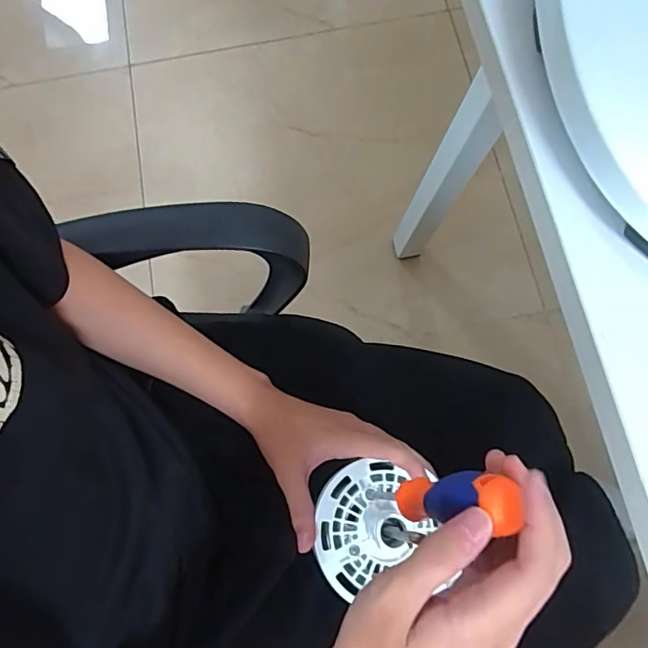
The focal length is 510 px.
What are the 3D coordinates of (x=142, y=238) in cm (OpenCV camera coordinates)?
(-17.7, -8.3, 50.1)

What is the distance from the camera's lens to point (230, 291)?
1.143 metres

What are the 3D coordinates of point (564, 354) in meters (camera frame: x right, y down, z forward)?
(0.467, 0.059, 0.997)

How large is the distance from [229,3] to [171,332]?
1167 millimetres

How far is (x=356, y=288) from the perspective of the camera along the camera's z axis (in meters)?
1.055

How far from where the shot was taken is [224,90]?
1.202 metres

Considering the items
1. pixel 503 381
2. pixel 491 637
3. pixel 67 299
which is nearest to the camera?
pixel 491 637

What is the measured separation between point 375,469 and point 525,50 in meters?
0.325

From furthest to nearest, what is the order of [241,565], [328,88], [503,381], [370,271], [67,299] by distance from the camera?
[328,88] > [370,271] > [503,381] > [241,565] > [67,299]

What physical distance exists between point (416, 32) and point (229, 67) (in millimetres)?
465

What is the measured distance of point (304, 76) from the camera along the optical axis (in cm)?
124.6

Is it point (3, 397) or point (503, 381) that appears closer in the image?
point (3, 397)

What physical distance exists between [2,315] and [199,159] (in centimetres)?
87.0

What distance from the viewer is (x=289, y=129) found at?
1181 mm

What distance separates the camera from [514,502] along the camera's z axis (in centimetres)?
25.7

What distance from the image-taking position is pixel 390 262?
1066 millimetres

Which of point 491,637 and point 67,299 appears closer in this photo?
point 491,637

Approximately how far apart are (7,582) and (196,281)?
0.907 metres

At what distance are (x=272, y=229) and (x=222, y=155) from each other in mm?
677

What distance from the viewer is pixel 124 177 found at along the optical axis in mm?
1056

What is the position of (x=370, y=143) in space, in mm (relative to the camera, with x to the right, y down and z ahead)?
(107, -412, 1174)

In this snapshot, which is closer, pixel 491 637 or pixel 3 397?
pixel 491 637

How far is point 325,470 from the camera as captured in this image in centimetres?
43.0
